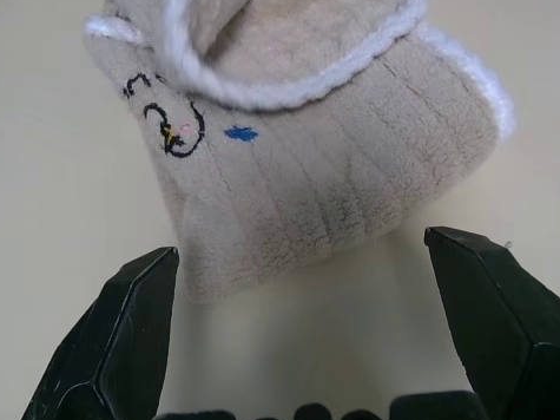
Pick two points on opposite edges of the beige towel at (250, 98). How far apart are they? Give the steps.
Physical size ≈ 12.2 cm
Edges: (145, 140), (431, 27)
Apparent size = sqrt((431 - 145)^2 + (140 - 27)^2) = 308 px
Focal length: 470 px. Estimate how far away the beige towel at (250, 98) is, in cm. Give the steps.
Distance = focal length * physical size / apparent size = 470 * 12.2 / 308 = 18.6 cm
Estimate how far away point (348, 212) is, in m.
0.16
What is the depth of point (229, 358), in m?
0.15
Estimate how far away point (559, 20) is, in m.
0.22
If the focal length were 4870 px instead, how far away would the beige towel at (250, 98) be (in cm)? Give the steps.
Distance = focal length * physical size / apparent size = 4870 * 12.2 / 308 = 192.9 cm
